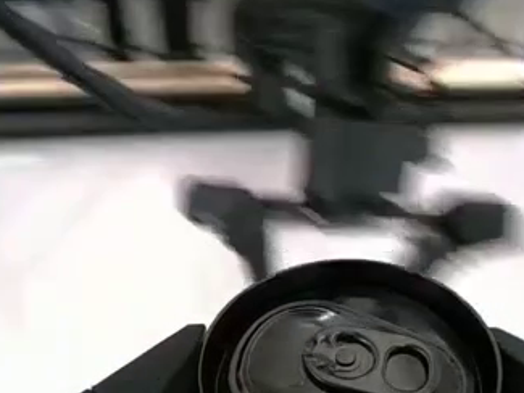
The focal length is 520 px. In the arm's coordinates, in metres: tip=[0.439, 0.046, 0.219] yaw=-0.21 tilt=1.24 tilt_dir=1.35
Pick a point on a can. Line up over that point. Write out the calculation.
Can: pixel (350, 377)
Going straight down, the gripper lands at: (346, 348)
Gap right in the picture ≈ -0.001 m
Gap up in the picture ≈ -0.015 m
Picture right, in the arm's axes = (cos(yaw), sin(yaw)) = (cos(-0.21), sin(-0.21)) = (0.978, -0.208)
Picture up, in the arm's axes = (-sin(yaw), cos(yaw)) = (0.208, 0.978)
Move = gap right × picture right + gap up × picture up = -0.001 × (0.978, -0.208) + (-0.015) × (0.208, 0.978) = (-0.004, -0.014) m
New position = tip + move = (0.439, 0.046) + (-0.004, -0.014) = (0.435, 0.032) m
Distance to move = √((-0.004)² + (-0.014)²) = 0.015 m
Lined up before the move (within 0.02 m)? 0.015 < 0.02, so yes
